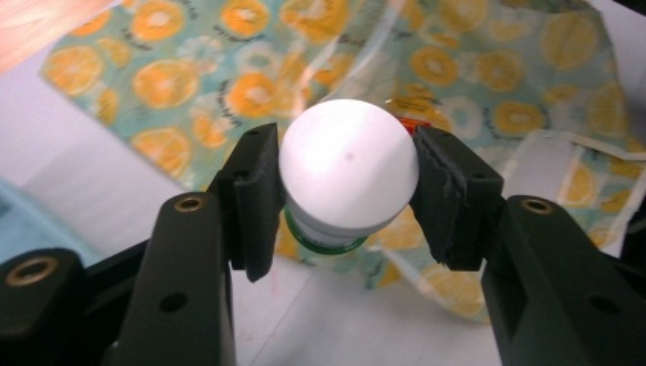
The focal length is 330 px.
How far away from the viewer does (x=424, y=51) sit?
334 mm

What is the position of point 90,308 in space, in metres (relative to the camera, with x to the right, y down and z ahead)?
(-0.044, 0.024, 0.062)

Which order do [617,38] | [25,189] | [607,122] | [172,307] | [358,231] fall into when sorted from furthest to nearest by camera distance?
[617,38], [607,122], [25,189], [358,231], [172,307]

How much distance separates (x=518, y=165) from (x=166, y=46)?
33.1cm

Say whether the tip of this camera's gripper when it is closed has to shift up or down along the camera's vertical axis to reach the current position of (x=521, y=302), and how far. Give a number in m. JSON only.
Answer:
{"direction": "down", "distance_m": 0.030}

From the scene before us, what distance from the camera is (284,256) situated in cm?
23.8

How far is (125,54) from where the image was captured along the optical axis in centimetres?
28.5

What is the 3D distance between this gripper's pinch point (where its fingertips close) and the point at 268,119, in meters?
0.186

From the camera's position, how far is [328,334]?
22.4cm

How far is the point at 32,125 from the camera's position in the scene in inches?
10.06

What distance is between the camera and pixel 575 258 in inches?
2.29

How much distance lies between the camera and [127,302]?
66 millimetres

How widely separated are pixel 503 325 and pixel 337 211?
4.3 cm

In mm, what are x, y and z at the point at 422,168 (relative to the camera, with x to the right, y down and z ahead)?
(27, -4, 91)

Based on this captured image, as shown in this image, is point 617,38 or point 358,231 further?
point 617,38

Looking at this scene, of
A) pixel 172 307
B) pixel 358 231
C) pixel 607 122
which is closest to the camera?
pixel 172 307

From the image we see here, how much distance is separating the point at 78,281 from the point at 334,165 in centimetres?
5.9

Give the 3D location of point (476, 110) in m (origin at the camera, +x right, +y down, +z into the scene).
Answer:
(0.145, -0.069, 0.311)

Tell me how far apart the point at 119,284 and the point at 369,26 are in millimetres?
171

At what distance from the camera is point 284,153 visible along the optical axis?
0.088 metres

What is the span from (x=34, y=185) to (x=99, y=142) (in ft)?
0.170

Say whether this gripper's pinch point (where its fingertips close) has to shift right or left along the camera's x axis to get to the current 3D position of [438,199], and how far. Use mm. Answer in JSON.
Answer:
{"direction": "right", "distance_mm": 25}

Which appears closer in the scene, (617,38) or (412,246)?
(412,246)

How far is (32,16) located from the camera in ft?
1.042

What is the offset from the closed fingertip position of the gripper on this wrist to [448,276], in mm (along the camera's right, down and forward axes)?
(71, 61, 90)

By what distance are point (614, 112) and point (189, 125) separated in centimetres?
36.3
